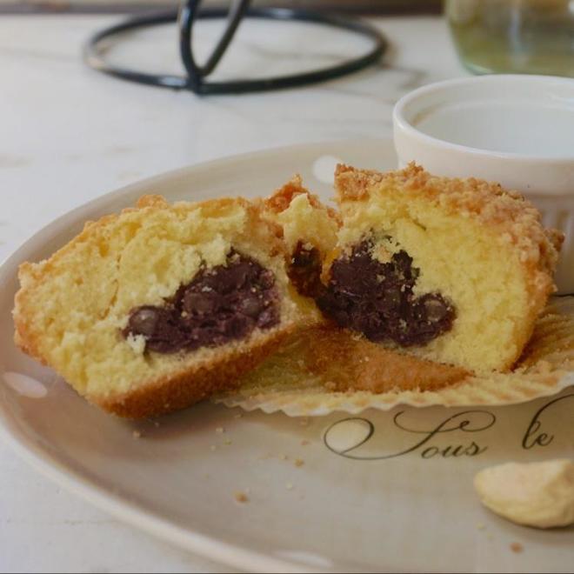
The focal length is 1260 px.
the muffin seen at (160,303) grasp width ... 6 centimetres
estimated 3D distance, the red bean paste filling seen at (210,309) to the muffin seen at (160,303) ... 1 centimetre
